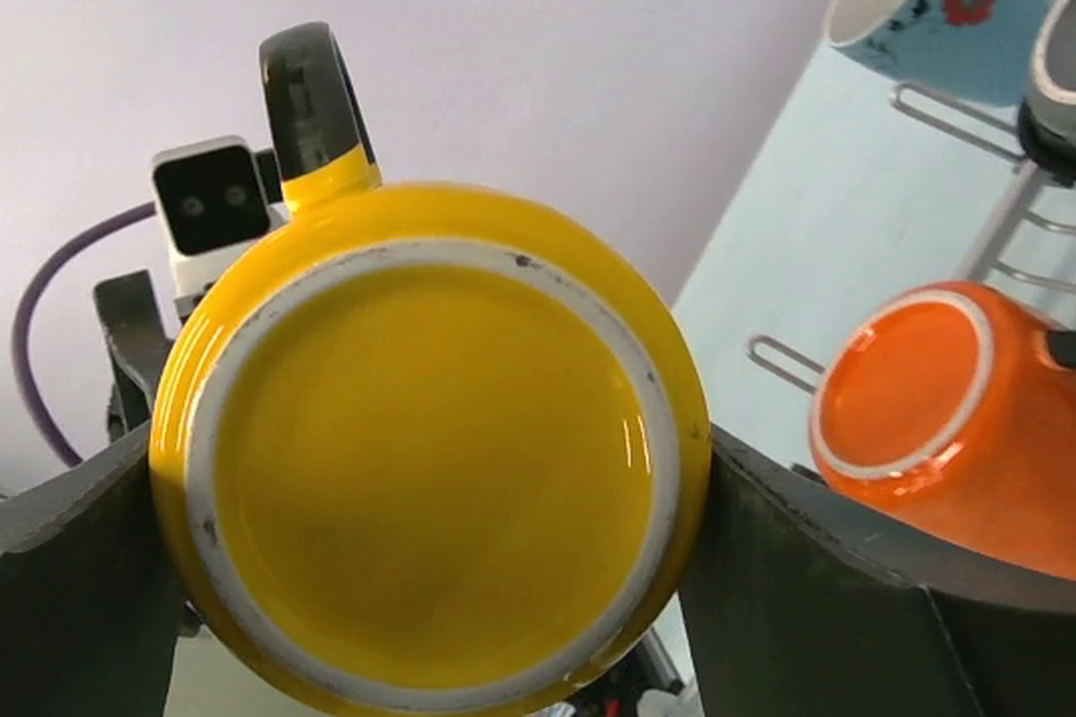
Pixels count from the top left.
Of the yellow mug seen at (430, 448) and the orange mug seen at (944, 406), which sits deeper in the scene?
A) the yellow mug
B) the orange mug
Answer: B
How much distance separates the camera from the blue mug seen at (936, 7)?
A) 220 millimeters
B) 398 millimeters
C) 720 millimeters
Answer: B
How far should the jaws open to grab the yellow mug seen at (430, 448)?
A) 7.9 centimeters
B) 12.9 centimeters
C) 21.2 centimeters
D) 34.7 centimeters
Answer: A
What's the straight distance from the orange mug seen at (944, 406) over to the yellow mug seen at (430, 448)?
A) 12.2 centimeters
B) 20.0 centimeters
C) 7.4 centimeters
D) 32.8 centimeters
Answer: B
